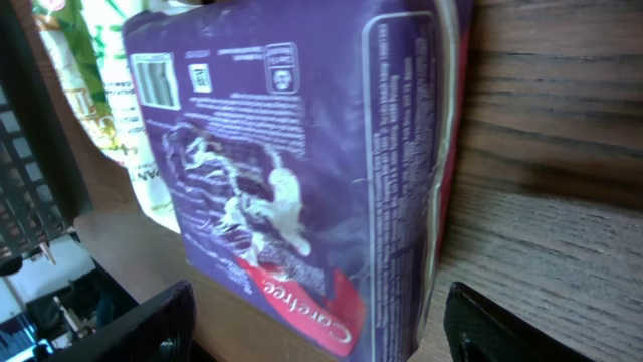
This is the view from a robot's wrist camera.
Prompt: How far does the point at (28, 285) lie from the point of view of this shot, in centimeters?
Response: 358.8

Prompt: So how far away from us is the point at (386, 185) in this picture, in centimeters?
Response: 7.7

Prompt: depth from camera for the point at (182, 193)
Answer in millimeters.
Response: 136

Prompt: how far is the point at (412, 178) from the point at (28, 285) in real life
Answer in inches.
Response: 193.7

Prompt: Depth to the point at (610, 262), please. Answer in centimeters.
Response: 10.0

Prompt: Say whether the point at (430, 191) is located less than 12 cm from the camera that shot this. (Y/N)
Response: Y.

